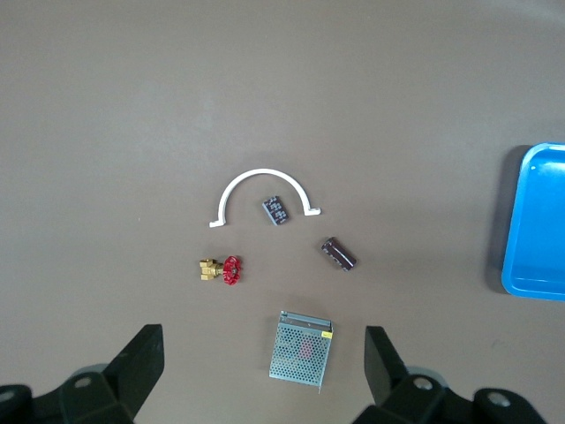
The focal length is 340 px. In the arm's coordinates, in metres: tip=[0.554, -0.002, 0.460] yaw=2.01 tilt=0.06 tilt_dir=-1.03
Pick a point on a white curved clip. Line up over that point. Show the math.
White curved clip: pixel (309, 211)
Where the gripper would land: (295, 225)
Gap right in the image ≈ 0.025 m
Gap up in the image ≈ 0.027 m
Image right, in the arm's axes = (cos(yaw), sin(yaw)) = (cos(2.01), sin(2.01)) = (-0.425, 0.905)
Image up, in the arm's axes = (-sin(yaw), cos(yaw)) = (-0.905, -0.425)
Move = gap right × image right + gap up × image up = 0.025 × (-0.425, 0.905) + 0.027 × (-0.905, -0.425) = (-0.035, 0.011) m
Target = tip + move = (0.554, -0.002) + (-0.035, 0.011) = (0.519, 0.009) m
Distance to move = √((-0.035)² + 0.011²) = 0.037 m
Lined up already (within 0.02 m)? 0.037 ≥ 0.02, so no
